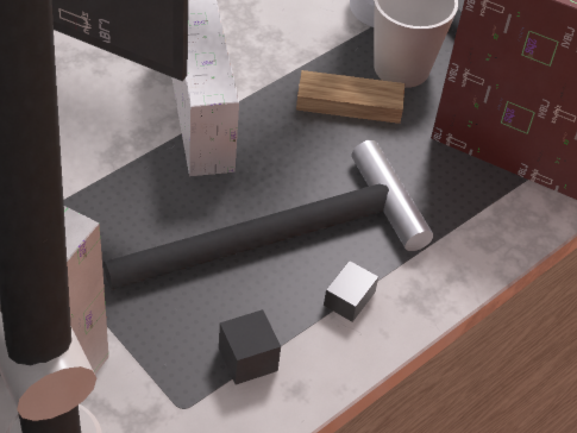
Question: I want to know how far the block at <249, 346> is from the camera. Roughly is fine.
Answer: About 0.97 m

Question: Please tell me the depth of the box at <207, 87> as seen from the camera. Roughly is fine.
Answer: About 1.06 m

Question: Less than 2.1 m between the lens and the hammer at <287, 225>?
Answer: Yes

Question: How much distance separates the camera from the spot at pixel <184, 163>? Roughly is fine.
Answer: About 1.13 m

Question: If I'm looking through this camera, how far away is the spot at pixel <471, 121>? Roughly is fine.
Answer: About 1.13 m

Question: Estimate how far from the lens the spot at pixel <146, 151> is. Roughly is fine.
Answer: About 1.14 m

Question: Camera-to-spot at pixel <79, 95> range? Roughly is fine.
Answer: About 1.17 m

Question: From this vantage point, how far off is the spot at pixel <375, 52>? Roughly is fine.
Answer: About 1.20 m

